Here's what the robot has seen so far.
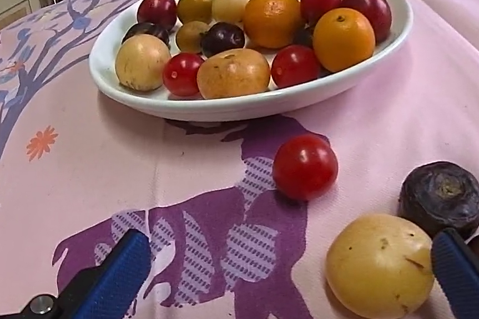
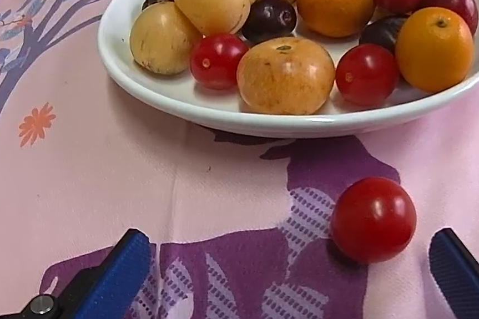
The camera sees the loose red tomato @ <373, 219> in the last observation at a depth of 4 inches.
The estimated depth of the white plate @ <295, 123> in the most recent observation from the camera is 5 inches.
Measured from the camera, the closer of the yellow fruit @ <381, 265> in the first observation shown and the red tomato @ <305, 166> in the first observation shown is the yellow fruit.
